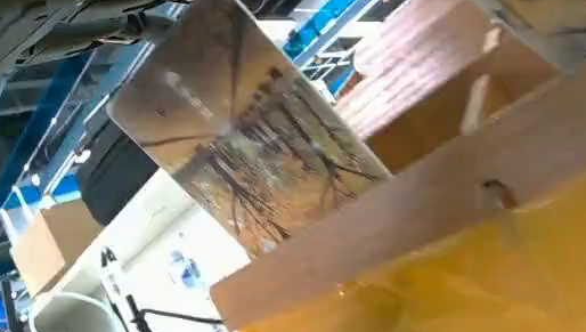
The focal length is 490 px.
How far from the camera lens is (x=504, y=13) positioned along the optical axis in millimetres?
74

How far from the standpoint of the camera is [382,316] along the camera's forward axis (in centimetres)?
10.7

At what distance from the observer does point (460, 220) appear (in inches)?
3.50

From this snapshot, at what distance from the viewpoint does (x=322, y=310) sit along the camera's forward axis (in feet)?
0.38

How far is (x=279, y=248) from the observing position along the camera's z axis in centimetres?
12.1

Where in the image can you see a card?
(245, 132)

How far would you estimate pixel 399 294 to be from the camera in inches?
4.06

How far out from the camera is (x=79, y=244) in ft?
2.78
